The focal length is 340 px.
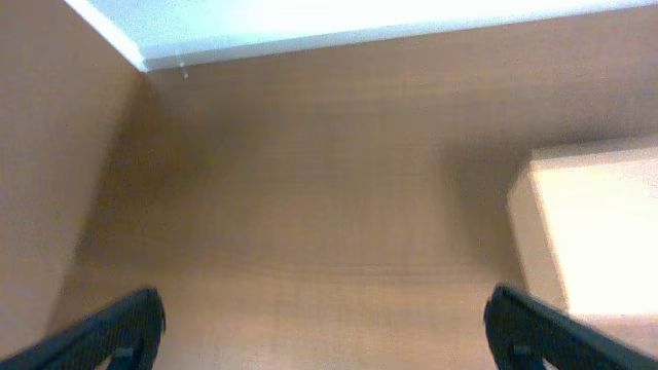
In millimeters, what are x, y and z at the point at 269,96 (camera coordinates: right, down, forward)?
(-103, -154, 572)

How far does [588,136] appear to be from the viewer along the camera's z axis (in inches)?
16.47

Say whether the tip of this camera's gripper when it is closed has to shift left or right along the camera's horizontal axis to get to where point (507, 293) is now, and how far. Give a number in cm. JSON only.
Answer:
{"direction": "right", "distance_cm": 4.7}

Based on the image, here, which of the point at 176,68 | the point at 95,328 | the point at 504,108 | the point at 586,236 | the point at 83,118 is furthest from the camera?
the point at 176,68

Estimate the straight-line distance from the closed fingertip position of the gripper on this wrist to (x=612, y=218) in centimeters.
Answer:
30.9

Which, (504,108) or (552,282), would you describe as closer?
(552,282)

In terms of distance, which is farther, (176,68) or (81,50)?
(176,68)

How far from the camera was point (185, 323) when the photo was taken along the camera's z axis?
45.2cm

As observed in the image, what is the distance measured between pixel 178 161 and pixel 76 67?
24.2cm

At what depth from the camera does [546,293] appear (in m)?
0.317

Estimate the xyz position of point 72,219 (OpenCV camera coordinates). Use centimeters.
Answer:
(-42.9, 5.6, 55.0)

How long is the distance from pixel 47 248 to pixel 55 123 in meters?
0.198

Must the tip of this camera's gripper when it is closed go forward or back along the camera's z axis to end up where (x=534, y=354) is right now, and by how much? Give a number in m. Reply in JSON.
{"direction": "back", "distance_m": 0.020}

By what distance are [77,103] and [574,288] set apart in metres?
0.736

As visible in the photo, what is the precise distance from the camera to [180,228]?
20.20 inches

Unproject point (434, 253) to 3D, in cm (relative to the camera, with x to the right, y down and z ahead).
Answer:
(12.8, 8.3, 41.0)

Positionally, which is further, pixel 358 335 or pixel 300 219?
pixel 300 219

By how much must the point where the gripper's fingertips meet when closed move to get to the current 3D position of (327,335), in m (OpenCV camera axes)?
(-0.002, 0.147, 0.308)

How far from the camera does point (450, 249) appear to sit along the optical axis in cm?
40.7

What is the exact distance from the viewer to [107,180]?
1.932 ft

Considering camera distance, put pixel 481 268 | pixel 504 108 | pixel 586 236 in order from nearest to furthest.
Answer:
pixel 586 236 → pixel 481 268 → pixel 504 108

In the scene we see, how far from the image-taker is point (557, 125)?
0.433m

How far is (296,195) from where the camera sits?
48.6cm

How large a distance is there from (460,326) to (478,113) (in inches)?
11.13

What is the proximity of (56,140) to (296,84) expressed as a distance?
0.399m

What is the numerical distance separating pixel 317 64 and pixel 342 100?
9.5 cm

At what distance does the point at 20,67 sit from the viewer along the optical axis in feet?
1.607
